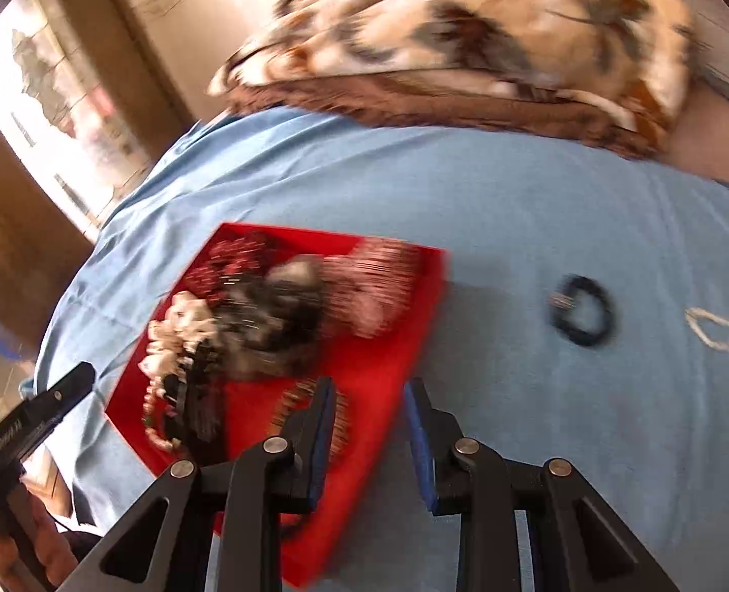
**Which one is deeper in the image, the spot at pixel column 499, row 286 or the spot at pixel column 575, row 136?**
The spot at pixel column 575, row 136

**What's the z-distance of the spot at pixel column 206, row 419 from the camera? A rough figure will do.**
0.19 meters

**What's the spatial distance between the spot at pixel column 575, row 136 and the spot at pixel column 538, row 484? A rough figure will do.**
0.43 meters

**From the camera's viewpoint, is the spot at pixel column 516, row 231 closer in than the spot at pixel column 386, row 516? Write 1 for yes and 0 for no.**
0

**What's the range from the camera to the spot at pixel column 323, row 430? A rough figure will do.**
0.09 meters

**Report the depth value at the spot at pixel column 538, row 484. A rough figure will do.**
0.06 meters

